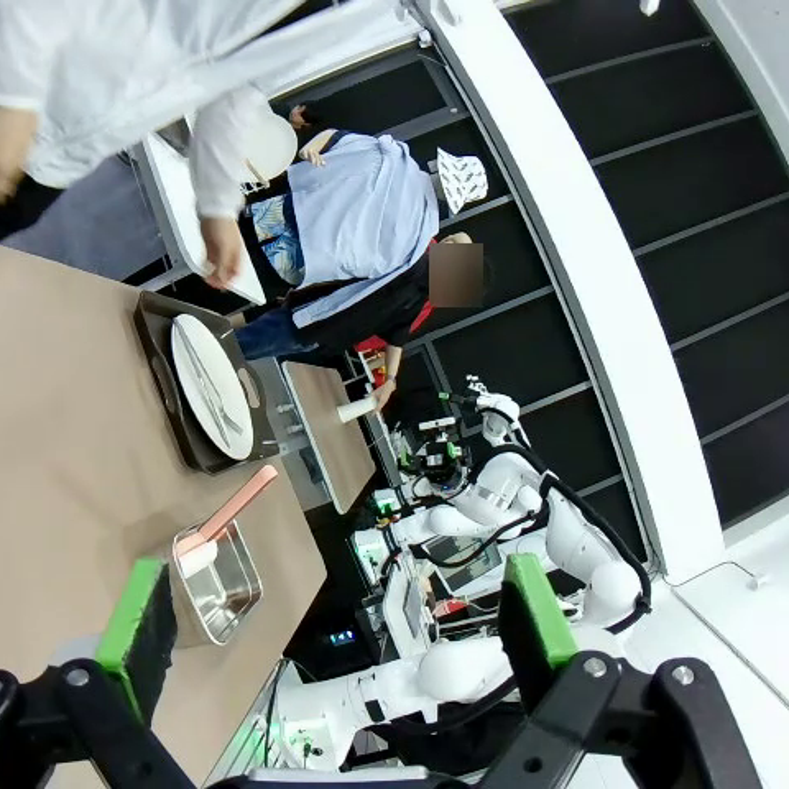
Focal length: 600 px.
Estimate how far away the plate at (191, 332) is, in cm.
97.0
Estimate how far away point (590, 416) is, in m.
4.21
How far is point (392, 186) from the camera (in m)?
1.91
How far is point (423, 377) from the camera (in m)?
4.41
